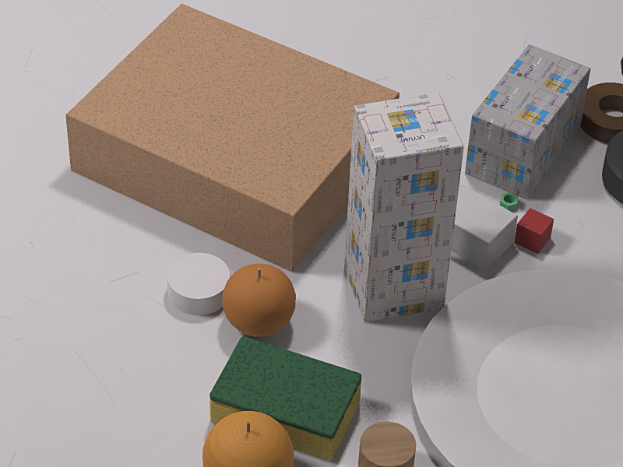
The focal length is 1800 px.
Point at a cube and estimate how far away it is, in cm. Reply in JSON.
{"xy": [533, 230], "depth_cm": 163.7}
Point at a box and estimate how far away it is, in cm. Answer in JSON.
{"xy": [402, 205], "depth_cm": 149.1}
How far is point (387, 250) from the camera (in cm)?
152.6
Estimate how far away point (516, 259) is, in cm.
164.6
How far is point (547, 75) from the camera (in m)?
1.707
